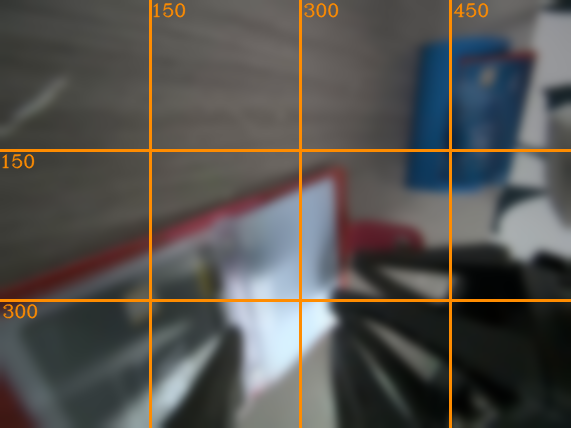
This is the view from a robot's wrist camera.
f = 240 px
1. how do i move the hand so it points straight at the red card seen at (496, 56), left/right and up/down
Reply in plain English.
Move 0.153 meters to the right and 0.102 meters up to align with the red card seen at (496, 56).
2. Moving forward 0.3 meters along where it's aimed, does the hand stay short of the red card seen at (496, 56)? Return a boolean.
false
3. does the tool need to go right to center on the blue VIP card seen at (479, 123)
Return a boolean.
true
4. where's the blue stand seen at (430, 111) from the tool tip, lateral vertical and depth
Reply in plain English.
0.116 meters to the right, 0.067 meters up and 0.132 meters forward.
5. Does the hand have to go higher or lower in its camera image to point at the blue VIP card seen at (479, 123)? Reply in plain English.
Go up.
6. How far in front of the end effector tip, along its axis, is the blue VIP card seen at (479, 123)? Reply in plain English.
Estimated 0.123 meters.
